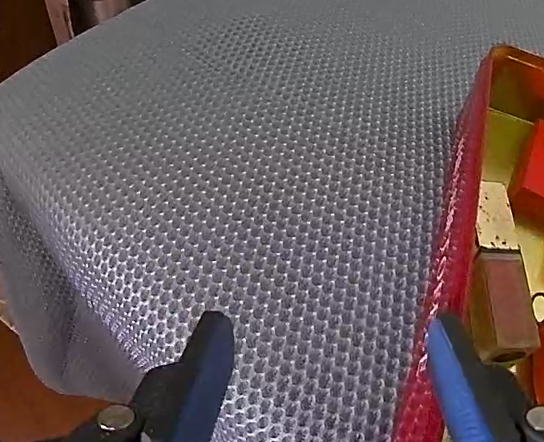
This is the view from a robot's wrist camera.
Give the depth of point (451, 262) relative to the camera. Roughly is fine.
17 cm
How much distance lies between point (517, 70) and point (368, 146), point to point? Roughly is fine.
10 cm
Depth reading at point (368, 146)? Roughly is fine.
27 cm
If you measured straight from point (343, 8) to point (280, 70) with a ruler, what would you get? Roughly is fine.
9 cm
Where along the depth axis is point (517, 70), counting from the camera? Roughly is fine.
24 cm
